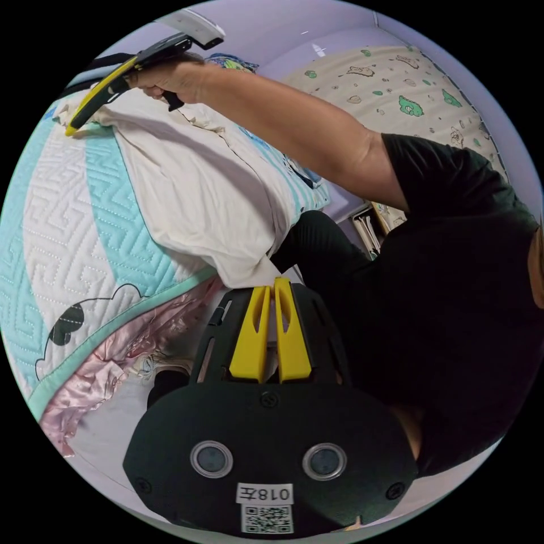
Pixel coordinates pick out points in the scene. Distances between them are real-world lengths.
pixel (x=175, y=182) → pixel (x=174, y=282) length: 5.1in
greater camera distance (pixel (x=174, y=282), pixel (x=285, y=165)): pixel (x=285, y=165)
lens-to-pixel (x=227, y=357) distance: 2.6in
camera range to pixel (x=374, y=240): 38.4in
